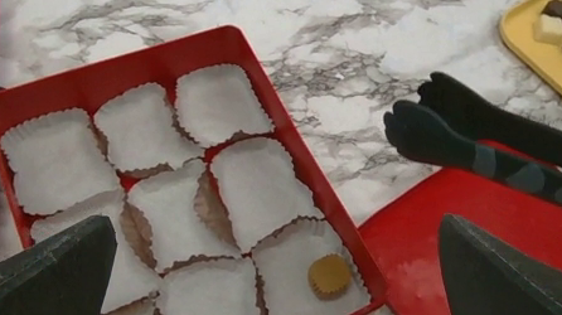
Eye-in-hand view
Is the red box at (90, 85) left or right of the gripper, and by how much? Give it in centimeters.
For the red box at (90, 85): 15.2 centimetres to the left.
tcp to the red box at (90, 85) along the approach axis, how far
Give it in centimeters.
About 22.9 centimetres.
